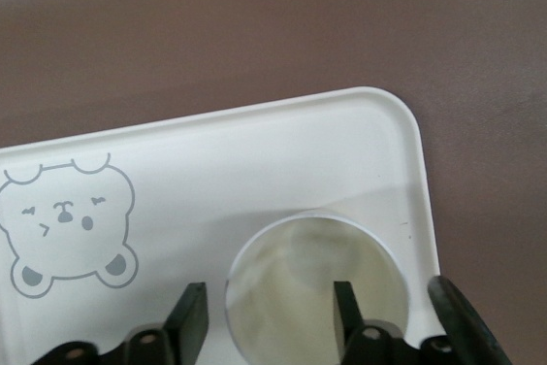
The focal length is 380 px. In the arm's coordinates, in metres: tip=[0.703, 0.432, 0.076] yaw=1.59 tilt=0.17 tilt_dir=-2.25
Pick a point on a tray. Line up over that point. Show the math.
Tray: at (223, 160)
Going straight down, the gripper lands at: (287, 261)
Gap right in the picture ≈ -0.043 m
Gap up in the picture ≈ 0.061 m
Picture right, in the arm's axes = (cos(yaw), sin(yaw)) = (cos(1.59), sin(1.59)) = (-0.019, 1.000)
Picture up, in the arm's axes = (-sin(yaw), cos(yaw)) = (-1.000, -0.019)
Move = gap right × picture right + gap up × picture up = -0.043 × (-0.019, 1.000) + 0.061 × (-1.000, -0.019) = (-0.060, -0.044) m
New position = tip + move = (0.703, 0.432) + (-0.060, -0.044) = (0.643, 0.388) m
Length of the move = √((-0.060)² + (-0.044)²) = 0.074 m
Lined up before moving (within 0.02 m)? 0.074 ≥ 0.02, so no
